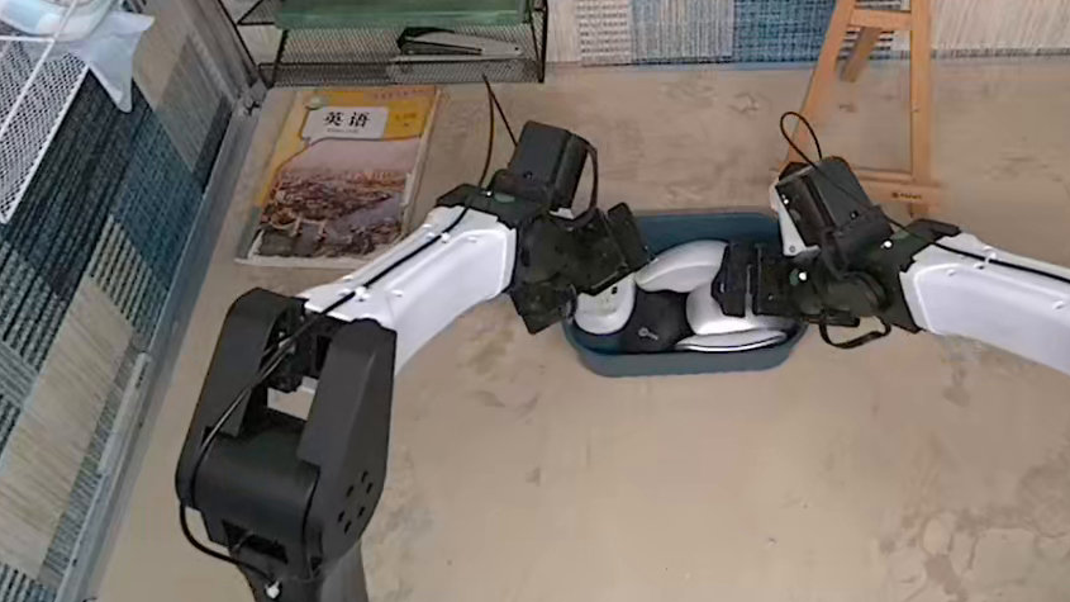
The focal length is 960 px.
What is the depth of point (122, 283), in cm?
99.4
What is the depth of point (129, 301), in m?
1.007
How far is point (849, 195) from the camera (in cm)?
76.6
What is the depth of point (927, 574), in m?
0.844
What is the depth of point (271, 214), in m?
1.074
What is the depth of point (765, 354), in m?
0.931
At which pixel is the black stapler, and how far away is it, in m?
(418, 39), 1.105 m
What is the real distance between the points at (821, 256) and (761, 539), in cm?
26.8
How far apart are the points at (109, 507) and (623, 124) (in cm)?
66.6
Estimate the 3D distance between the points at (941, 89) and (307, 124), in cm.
78.3
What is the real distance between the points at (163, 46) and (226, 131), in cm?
17.0
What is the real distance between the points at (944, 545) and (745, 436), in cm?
20.1
